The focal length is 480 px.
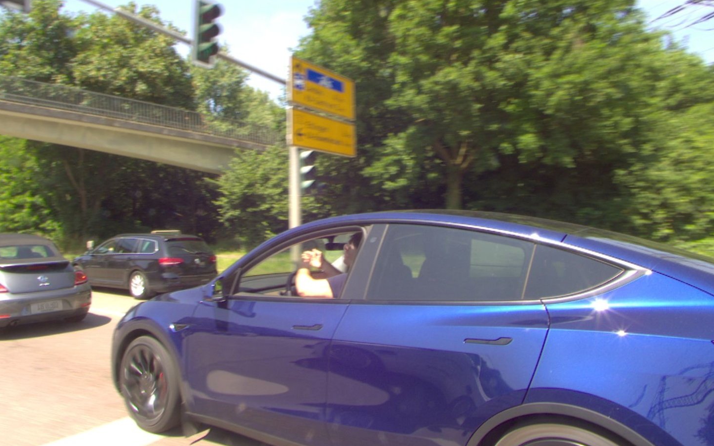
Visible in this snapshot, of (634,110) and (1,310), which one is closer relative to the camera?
(1,310)

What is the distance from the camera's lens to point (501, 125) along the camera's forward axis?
17.5 metres

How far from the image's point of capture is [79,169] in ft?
82.1

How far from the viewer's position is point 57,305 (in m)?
6.57

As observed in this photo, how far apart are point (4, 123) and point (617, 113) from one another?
21785 mm

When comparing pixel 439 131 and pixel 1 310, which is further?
pixel 439 131

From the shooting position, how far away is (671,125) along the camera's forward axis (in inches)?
762

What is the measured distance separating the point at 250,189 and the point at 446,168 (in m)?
9.24

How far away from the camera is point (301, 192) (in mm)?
12849

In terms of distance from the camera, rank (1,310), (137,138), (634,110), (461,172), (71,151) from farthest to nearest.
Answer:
(71,151), (137,138), (461,172), (634,110), (1,310)

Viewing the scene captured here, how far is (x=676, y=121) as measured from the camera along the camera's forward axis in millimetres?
19303

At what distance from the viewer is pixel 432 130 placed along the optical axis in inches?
711

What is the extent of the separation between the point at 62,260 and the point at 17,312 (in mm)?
1137

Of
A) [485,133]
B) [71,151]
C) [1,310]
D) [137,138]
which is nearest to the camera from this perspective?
[1,310]

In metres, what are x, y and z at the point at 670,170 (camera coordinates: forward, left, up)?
(17.49, -10.57, 1.69)

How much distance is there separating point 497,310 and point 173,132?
67.6 ft

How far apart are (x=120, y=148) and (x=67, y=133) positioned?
2194mm

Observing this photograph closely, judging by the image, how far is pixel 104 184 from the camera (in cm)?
2580

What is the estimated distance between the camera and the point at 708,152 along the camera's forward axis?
56.0ft

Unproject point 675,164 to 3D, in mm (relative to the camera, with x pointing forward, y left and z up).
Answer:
(17809, -10919, 1919)

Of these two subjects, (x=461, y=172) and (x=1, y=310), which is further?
(x=461, y=172)

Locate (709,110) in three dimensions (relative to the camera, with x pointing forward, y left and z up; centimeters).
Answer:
(1826, -1227, 378)

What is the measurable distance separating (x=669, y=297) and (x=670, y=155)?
61.4 feet
